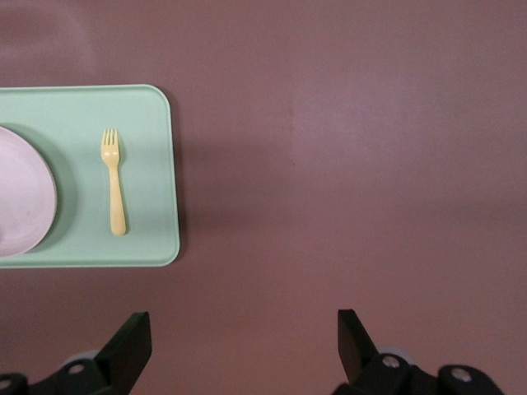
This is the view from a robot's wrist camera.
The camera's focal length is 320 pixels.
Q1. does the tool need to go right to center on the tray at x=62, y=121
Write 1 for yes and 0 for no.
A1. 0

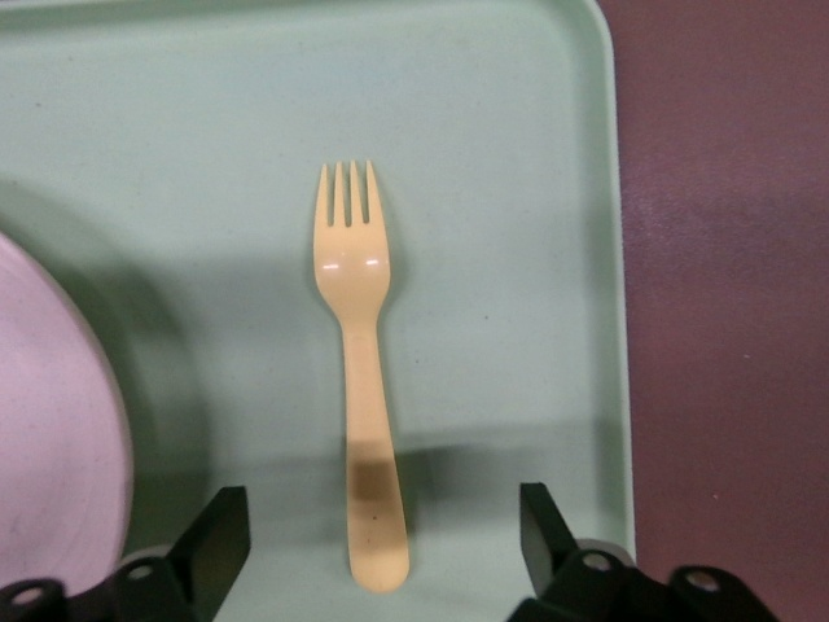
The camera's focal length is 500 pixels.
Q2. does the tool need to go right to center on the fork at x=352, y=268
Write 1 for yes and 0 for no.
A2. 0

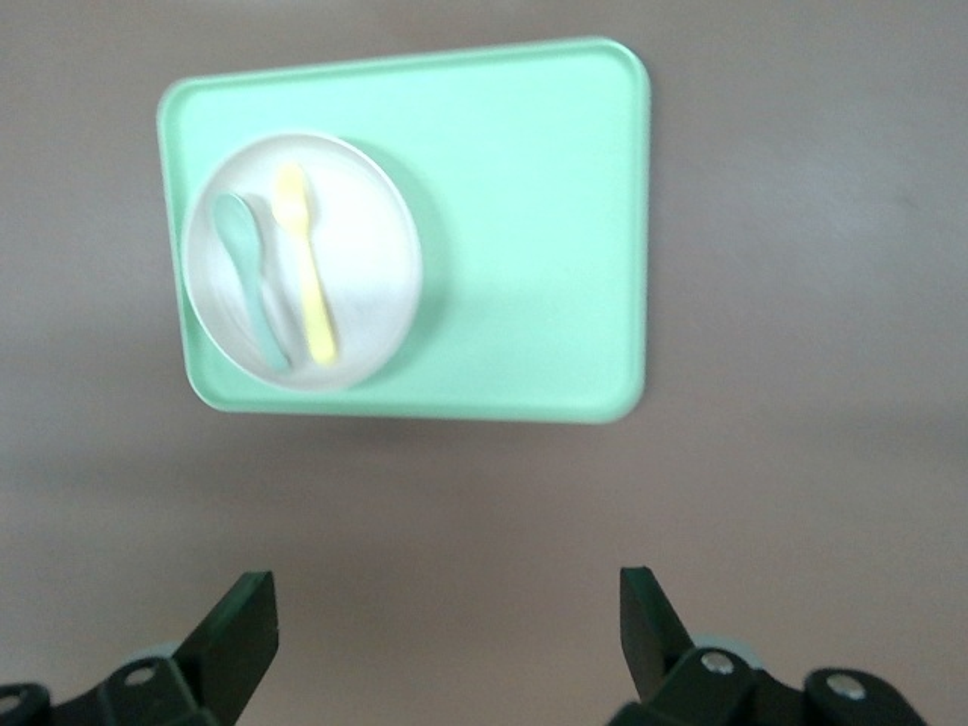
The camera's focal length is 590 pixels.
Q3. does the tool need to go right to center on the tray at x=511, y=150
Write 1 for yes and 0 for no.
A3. 1

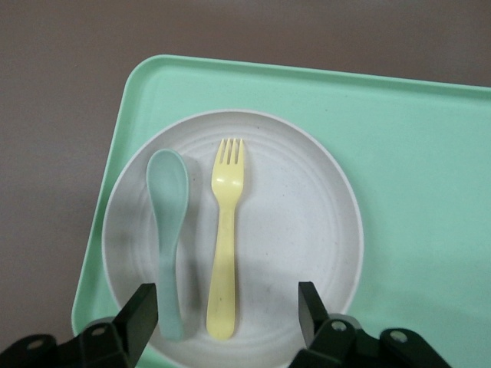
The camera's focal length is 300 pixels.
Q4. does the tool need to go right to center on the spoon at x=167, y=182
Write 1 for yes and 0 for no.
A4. 0

